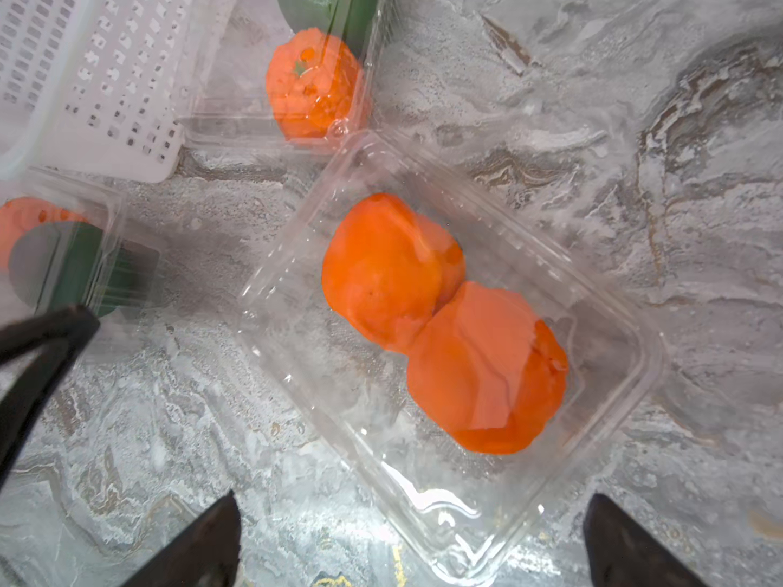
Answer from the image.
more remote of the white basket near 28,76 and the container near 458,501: The white basket.
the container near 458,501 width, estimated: 23.4 cm.
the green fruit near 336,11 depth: 21.7 cm.
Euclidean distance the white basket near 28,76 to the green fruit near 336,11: 35.9 cm.
